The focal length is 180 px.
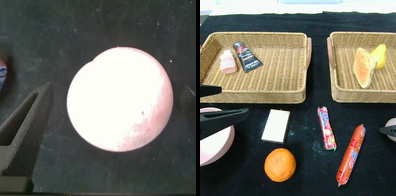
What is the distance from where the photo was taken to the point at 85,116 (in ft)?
0.351

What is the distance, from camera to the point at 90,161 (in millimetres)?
168

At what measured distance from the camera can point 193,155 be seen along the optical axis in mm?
151

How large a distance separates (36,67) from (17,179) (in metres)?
0.096

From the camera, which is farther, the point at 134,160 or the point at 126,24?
the point at 134,160

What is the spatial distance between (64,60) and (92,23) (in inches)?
1.37

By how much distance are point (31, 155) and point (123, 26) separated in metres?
0.102

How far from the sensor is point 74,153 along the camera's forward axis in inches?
6.59

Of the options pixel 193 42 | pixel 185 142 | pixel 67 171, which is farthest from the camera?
pixel 67 171

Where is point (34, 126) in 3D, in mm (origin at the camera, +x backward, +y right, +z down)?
(-102, -36, 16)

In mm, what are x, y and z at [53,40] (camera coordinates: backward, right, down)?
(-134, -33, -44)

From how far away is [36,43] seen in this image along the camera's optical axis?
0.449 feet

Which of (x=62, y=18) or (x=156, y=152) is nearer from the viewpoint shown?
(x=62, y=18)

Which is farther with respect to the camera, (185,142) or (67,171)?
(67,171)

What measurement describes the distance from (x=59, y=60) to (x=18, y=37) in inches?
1.40

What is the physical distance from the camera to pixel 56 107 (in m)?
0.154

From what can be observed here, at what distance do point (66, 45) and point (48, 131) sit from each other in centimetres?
7.9

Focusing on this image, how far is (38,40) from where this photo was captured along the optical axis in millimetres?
136

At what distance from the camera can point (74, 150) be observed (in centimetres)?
16.6

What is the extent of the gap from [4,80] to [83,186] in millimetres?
127

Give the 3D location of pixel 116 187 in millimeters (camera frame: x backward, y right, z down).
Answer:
(-175, 19, 90)

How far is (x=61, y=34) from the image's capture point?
0.434 ft

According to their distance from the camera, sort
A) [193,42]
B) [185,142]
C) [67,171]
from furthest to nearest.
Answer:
[67,171], [185,142], [193,42]
